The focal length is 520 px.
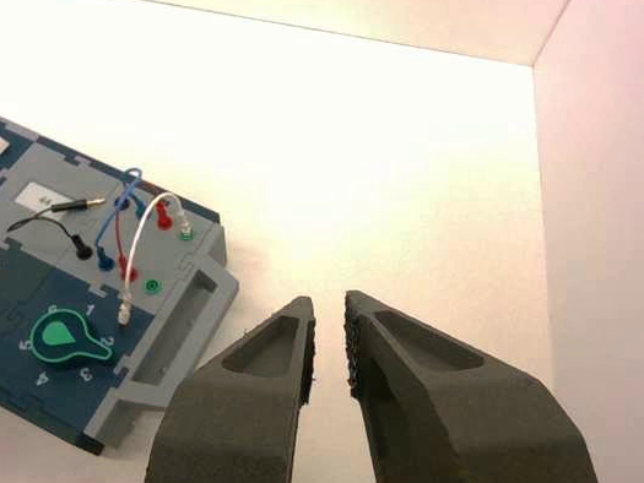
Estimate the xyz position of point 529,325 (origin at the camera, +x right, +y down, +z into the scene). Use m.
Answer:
(0.213, 0.086, 0.551)

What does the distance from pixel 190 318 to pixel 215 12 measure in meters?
0.463

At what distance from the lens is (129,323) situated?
419mm

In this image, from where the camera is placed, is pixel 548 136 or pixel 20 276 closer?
pixel 20 276

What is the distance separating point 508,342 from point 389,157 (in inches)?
9.74

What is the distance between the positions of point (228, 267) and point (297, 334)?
44.6cm

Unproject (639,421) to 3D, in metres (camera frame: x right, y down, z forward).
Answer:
(0.240, 0.136, 0.409)

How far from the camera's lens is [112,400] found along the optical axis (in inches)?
15.40

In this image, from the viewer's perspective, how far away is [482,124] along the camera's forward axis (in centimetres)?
67.0

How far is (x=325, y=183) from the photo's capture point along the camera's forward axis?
60.4 centimetres

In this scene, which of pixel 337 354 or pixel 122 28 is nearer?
pixel 337 354

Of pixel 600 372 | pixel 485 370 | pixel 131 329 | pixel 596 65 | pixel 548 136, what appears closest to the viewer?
pixel 485 370

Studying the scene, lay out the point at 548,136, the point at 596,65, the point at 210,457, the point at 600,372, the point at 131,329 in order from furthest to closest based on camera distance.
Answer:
the point at 548,136
the point at 596,65
the point at 600,372
the point at 131,329
the point at 210,457

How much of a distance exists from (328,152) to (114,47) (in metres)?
0.321

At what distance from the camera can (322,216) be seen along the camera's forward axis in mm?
583

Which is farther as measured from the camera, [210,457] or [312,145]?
[312,145]

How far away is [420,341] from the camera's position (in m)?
0.104

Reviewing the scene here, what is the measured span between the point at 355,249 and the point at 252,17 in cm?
38.0

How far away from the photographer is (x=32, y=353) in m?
0.398

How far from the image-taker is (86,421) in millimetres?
382

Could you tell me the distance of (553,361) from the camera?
0.536m

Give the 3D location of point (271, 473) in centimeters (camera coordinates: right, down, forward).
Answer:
(-0.7, 3.1, 7.0)

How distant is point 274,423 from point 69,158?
485mm
